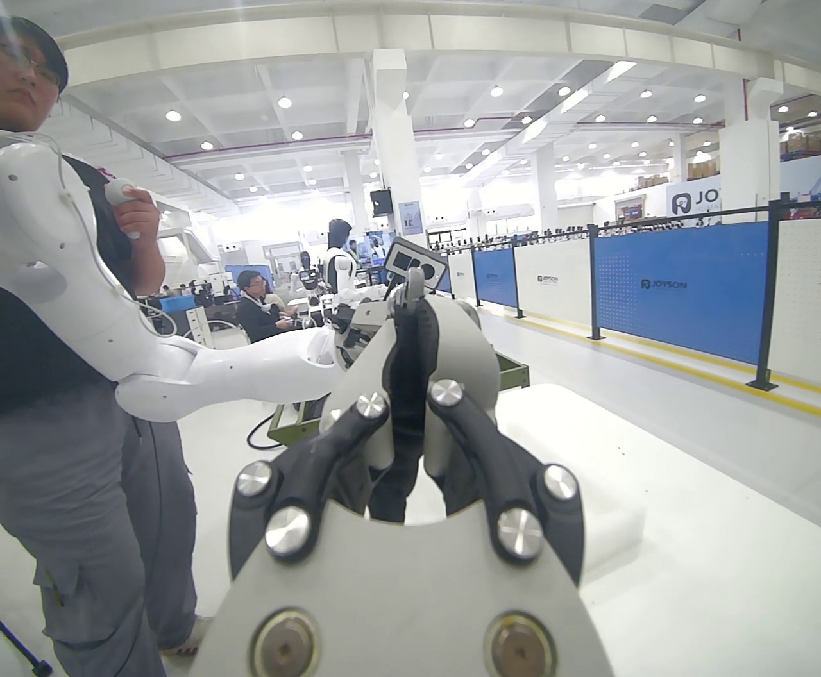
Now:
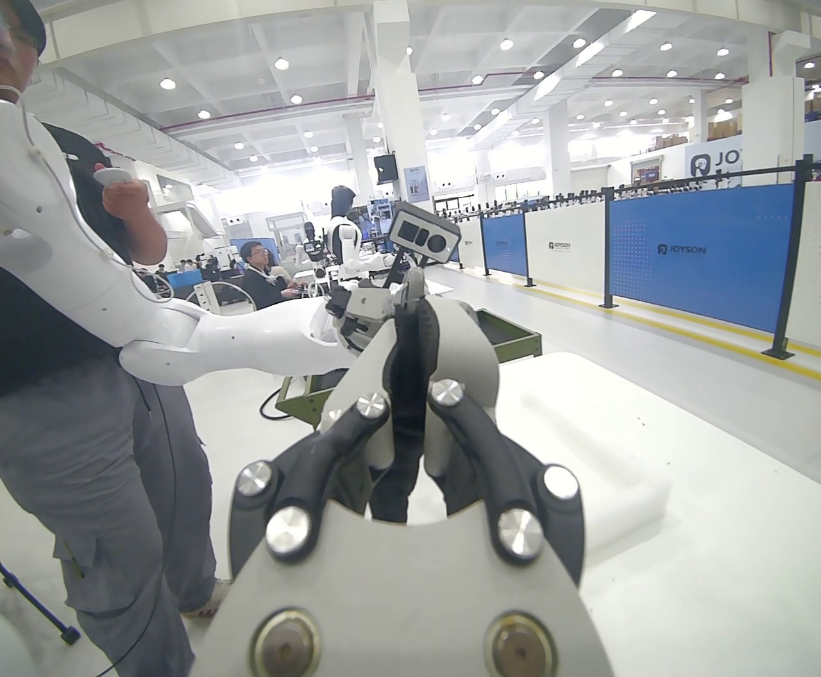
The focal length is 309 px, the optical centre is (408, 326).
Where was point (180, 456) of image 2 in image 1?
[167, 484]
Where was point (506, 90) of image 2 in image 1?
[496, 132]
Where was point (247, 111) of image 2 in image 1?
[250, 145]
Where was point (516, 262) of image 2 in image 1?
[506, 294]
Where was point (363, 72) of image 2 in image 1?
[362, 113]
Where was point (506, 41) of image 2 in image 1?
[496, 88]
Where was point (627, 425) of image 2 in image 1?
[608, 454]
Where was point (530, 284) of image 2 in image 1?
[520, 316]
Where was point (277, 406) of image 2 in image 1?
[269, 435]
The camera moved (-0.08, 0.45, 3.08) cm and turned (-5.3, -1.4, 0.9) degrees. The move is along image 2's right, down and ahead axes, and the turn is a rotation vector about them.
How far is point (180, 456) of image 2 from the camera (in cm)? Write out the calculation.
Same point in image 1: (167, 484)
Lens distortion: too large to triangulate
Estimated depth ≈ 83.3 cm
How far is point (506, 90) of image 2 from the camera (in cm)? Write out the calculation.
Same point in image 1: (496, 132)
Lens distortion: too large to triangulate
Estimated depth ≈ 794.5 cm
